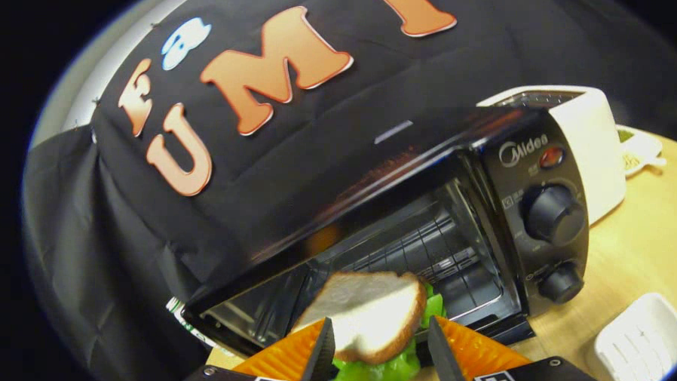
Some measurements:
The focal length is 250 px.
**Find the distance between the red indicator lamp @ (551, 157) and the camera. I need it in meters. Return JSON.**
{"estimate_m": 0.08}

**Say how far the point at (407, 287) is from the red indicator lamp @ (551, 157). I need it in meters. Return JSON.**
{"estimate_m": 0.14}

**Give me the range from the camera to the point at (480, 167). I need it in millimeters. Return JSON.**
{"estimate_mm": 93}

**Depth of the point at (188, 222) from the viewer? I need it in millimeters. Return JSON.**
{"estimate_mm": 759}

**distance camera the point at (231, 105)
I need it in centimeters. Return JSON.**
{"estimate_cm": 59}

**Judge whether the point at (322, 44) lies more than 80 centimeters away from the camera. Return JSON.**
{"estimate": false}

